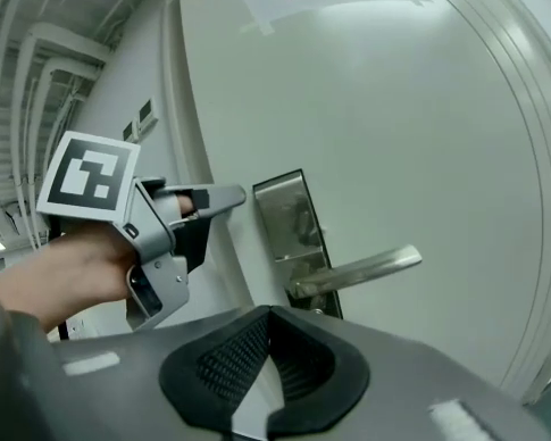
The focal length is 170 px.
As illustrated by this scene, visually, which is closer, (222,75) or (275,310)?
(275,310)

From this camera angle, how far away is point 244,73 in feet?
0.69

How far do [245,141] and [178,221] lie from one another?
0.454 feet

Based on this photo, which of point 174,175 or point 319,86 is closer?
point 319,86

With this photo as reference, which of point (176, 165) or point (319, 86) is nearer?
point (319, 86)

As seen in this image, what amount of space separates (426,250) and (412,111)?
17.9cm

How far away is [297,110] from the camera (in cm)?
20.1

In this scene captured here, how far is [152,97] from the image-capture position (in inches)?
13.49

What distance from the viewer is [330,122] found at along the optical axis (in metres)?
0.19

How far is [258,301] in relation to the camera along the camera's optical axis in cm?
23.4

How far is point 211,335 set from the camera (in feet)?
0.21

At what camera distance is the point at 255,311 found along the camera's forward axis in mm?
95

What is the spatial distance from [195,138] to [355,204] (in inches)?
12.16

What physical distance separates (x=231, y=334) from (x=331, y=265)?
16.8 centimetres

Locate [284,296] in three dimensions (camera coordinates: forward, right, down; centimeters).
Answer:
(22.2, 1.3, 10.3)

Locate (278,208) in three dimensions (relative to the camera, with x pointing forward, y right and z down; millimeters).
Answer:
(213, 4, -15)

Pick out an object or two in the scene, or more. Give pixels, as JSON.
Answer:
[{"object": "lever handle", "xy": [359, 271]}]

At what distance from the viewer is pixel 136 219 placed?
118 mm
